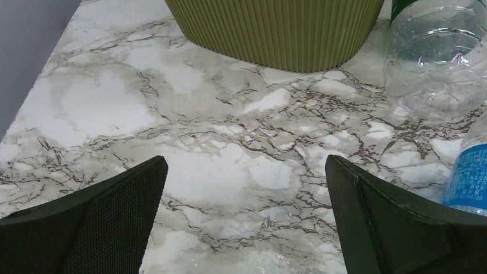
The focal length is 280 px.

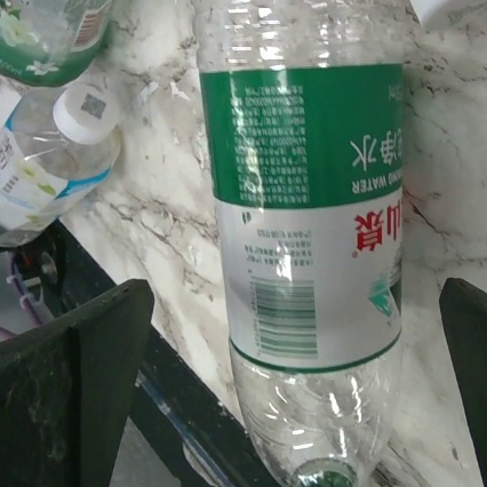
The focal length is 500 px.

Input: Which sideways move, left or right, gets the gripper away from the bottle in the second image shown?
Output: right
